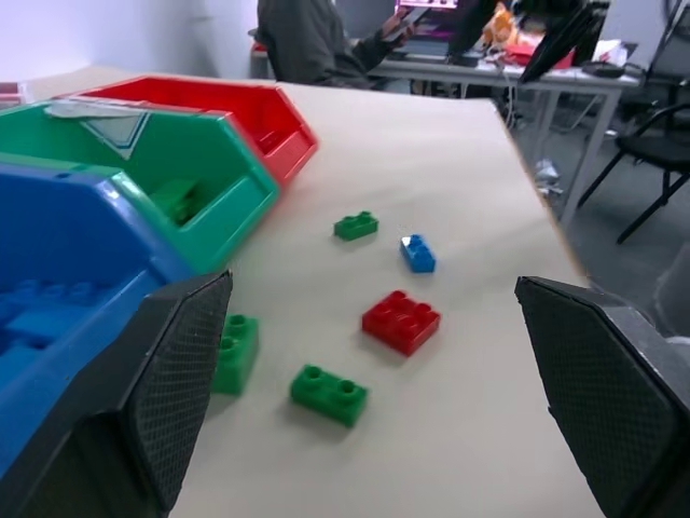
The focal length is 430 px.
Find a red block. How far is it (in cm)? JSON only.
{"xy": [403, 323], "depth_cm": 22.8}
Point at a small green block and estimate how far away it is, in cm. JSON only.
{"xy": [240, 331], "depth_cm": 19.7}
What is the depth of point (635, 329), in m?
0.07
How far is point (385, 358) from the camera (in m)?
0.22
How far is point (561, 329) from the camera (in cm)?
8.3
